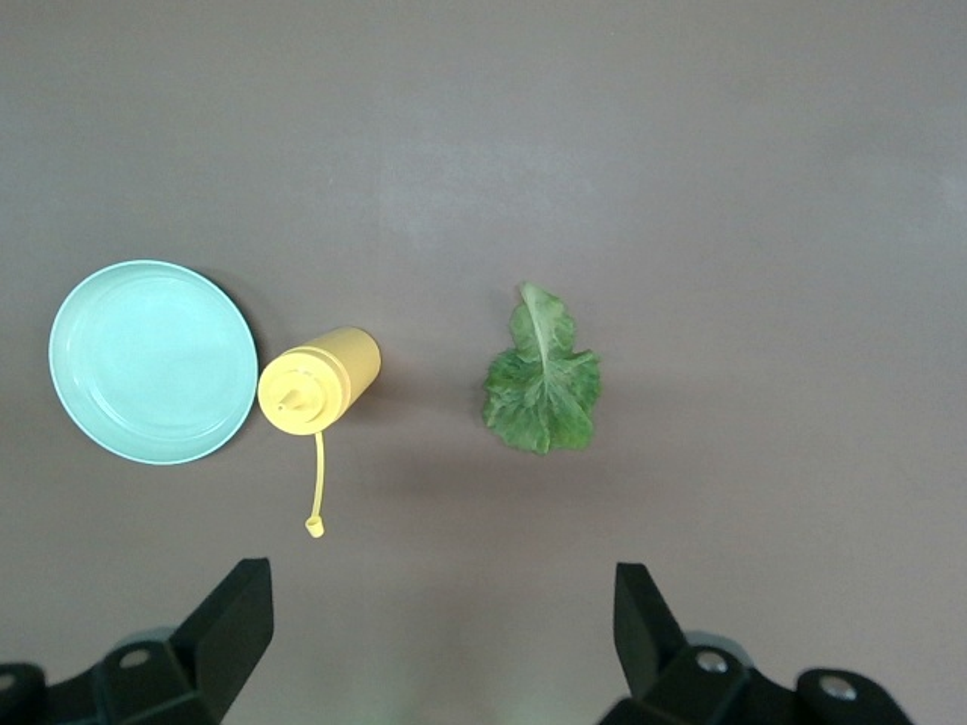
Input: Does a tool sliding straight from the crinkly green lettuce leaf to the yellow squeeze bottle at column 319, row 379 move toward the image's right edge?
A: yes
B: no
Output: B
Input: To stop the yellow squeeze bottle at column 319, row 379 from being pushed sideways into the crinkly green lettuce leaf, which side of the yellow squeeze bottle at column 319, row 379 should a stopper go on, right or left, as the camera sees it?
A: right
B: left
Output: A
